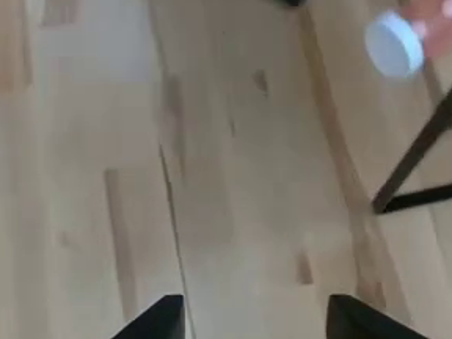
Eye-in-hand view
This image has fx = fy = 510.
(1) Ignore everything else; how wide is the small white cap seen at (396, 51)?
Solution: Around 1.0 inches across.
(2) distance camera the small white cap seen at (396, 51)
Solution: 7.9 inches or so.
